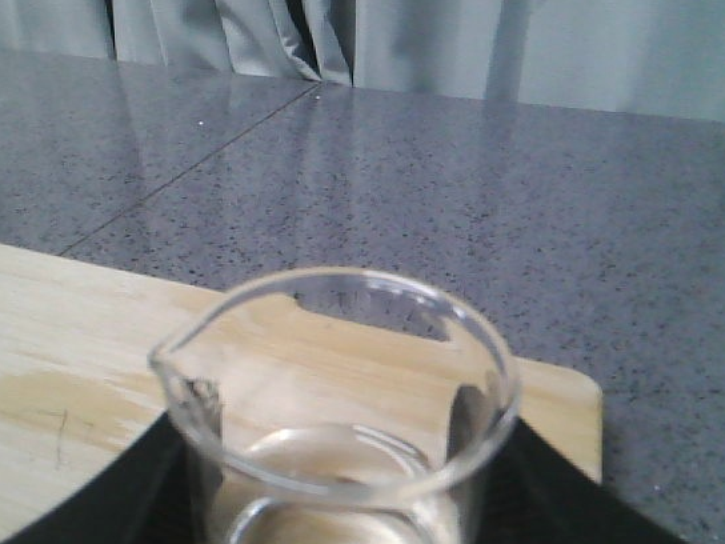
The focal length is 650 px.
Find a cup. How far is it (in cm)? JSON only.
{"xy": [343, 399], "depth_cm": 12.9}
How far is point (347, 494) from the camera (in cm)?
8.0
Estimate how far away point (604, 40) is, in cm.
47.8
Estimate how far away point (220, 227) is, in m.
0.307
